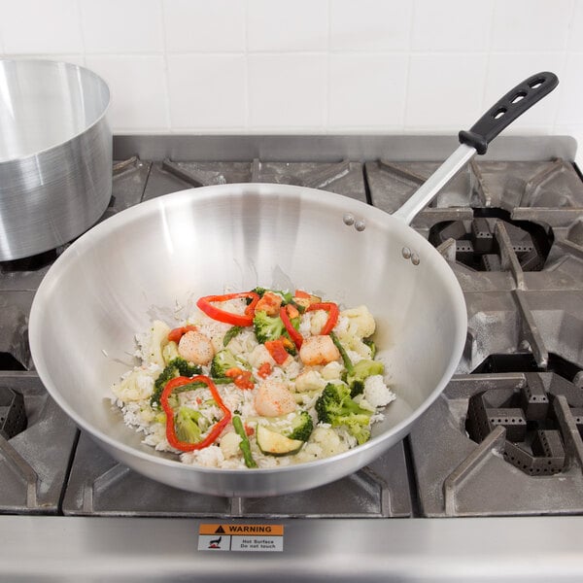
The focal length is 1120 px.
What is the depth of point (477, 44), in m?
1.147
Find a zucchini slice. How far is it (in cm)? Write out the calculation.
Pixel: (276, 442)
Endpoints: (256, 435), (298, 450)
Apparent span = √((298 - 256)² + (450 - 435)²) = 45 px
Actual span ≈ 3.4 cm
Distance from the camera = focal length · actual span / apparent span = 1120 · 3.4 / 45 = 84.6 cm
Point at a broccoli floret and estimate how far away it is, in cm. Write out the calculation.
Pixel: (343, 411)
Endpoints: (322, 392), (369, 436)
Apparent span = √((369 - 322)² + (436 - 392)²) = 64 px
Actual span ≈ 5.1 cm
Distance from the camera = focal length · actual span / apparent span = 1120 · 5.1 / 64 = 89.2 cm
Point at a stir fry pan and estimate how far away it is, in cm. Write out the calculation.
Pixel: (247, 259)
Endpoints: (33, 357), (554, 85)
Apparent span = √((554 - 33)² + (357 - 85)²) = 588 px
Actual span ≈ 52.2 cm
Distance from the camera = focal length · actual span / apparent span = 1120 · 52.2 / 588 = 99.4 cm
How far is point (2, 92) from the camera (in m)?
1.144
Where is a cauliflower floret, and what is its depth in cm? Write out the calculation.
Pixel: (136, 384)
Endpoints: (117, 396), (158, 368)
Apparent span = √((158 - 117)² + (396 - 368)²) = 50 px
Actual span ≈ 4.1 cm
Distance from the camera = focal length · actual span / apparent span = 1120 · 4.1 / 50 = 91.8 cm
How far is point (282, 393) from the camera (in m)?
0.887
